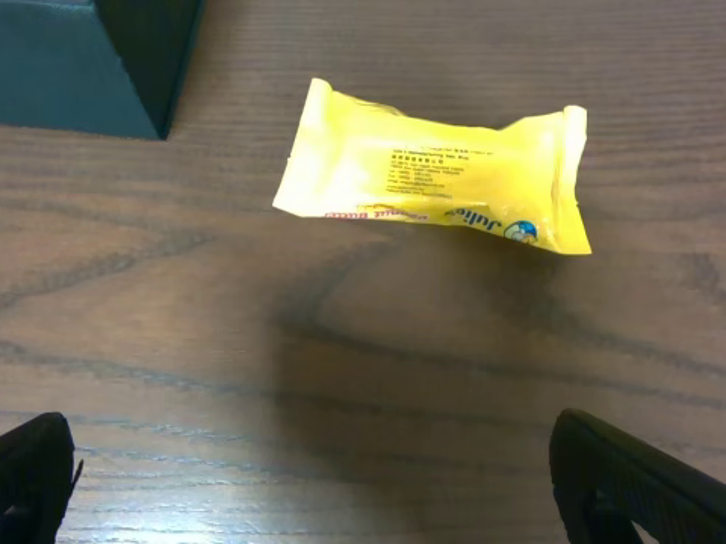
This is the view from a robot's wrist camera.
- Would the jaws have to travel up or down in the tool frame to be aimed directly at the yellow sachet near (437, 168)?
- Up
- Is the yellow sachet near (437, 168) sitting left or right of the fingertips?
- Right
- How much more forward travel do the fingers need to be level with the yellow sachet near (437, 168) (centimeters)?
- 12.6 cm
